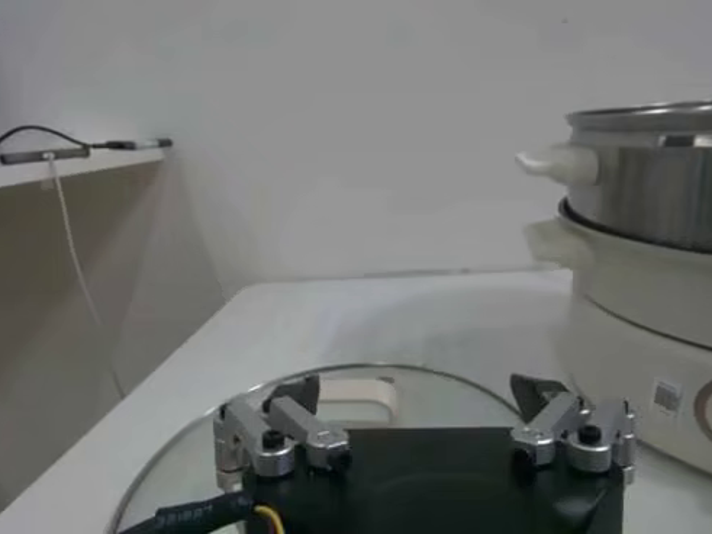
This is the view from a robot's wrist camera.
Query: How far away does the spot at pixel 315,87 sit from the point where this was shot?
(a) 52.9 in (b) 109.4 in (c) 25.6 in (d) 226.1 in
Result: c
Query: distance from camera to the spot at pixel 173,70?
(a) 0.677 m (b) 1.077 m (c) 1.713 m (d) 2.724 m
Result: a
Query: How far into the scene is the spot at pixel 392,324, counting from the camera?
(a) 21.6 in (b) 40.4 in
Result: a
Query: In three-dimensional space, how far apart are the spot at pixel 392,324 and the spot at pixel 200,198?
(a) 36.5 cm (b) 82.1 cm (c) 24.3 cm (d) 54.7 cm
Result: a
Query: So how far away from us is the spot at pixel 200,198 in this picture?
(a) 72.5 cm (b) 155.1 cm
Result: a
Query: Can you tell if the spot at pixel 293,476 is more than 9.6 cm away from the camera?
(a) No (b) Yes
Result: b
